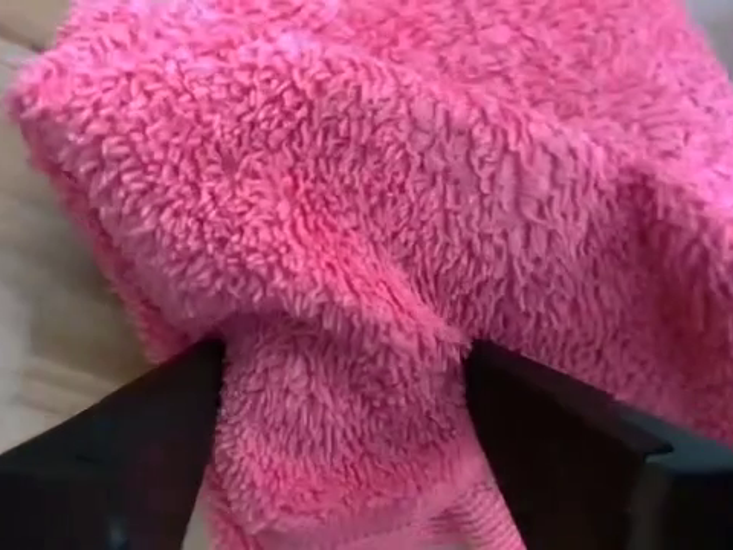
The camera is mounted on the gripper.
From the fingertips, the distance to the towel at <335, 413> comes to 1.7 centimetres.
